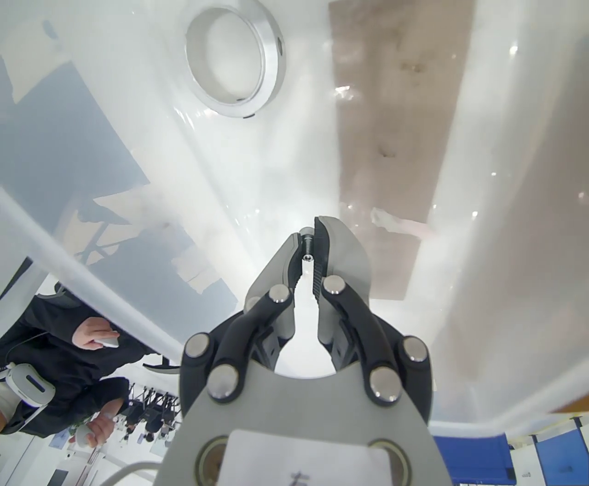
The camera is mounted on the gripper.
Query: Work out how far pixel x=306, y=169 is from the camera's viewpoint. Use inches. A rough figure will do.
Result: 5
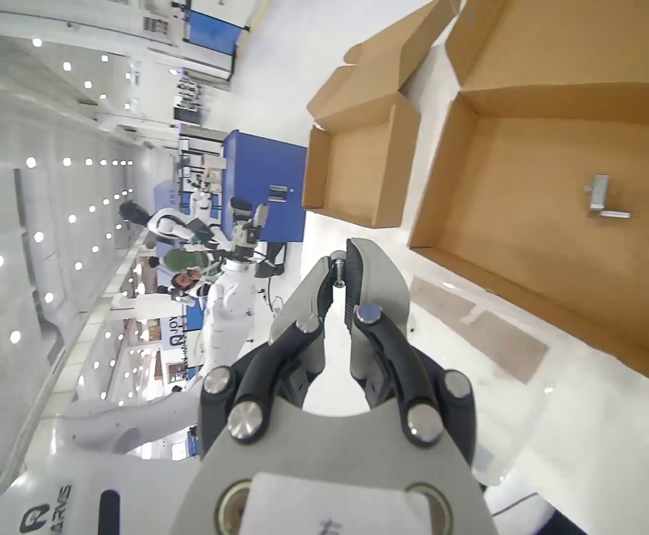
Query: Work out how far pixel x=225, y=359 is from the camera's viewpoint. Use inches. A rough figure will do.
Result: 24
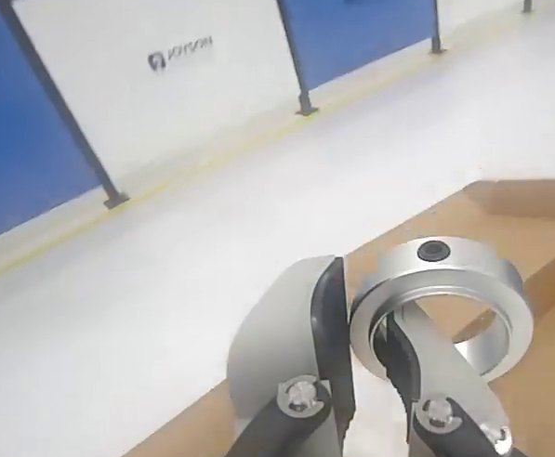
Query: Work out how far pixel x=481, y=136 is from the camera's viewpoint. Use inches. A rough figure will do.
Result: 97
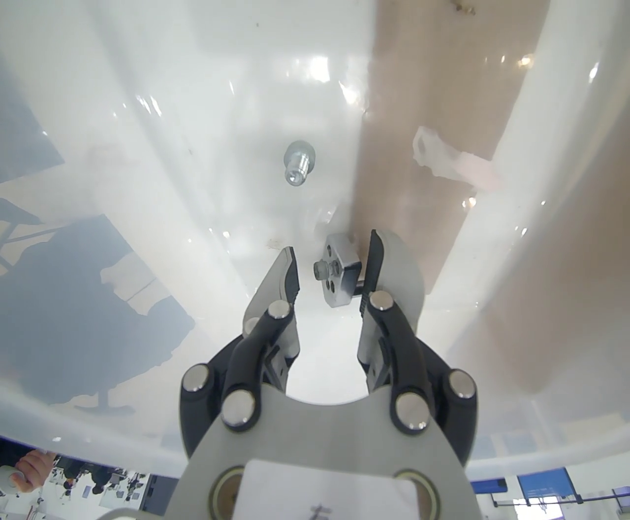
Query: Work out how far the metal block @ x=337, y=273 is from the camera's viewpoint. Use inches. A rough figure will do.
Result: 4
